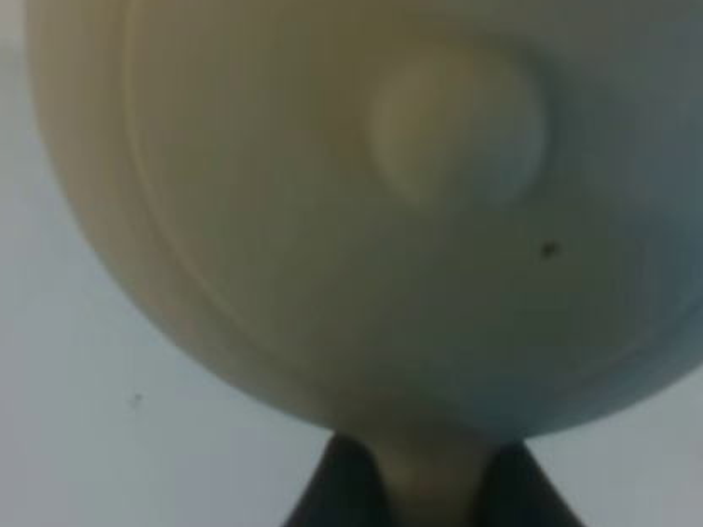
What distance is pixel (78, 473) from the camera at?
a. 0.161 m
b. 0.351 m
b.
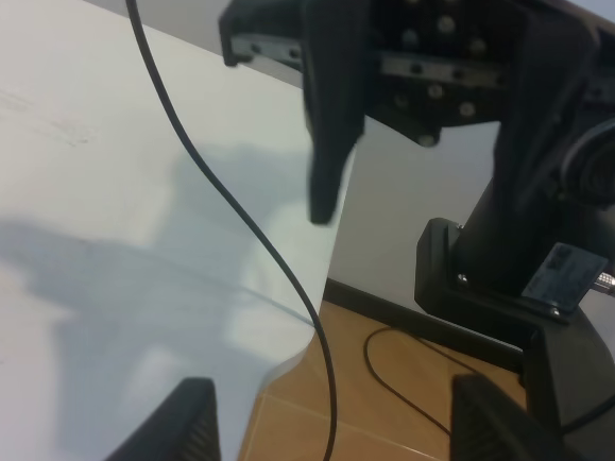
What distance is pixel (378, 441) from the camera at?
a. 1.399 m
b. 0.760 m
a.
